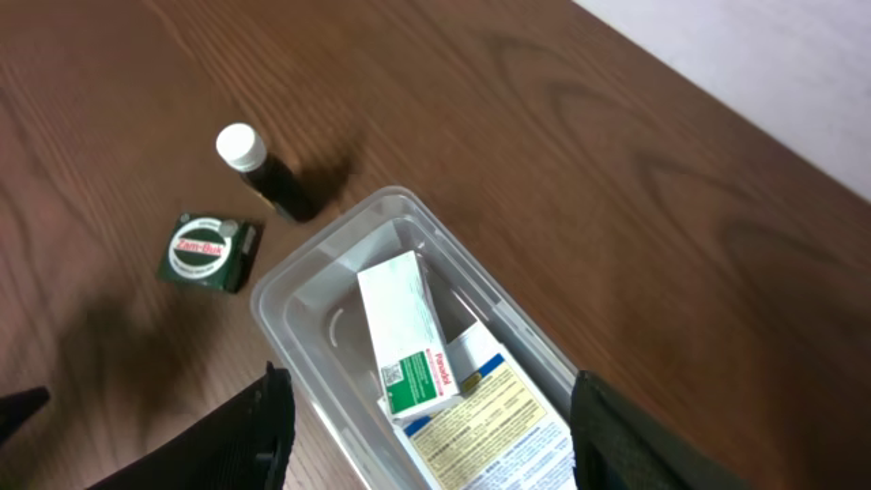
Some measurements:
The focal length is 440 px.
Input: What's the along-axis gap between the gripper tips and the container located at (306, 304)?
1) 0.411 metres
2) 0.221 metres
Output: 2
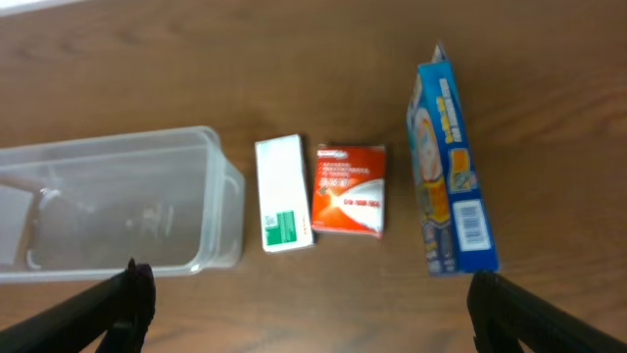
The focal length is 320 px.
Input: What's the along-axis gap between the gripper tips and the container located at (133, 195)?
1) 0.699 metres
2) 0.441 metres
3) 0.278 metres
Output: 3
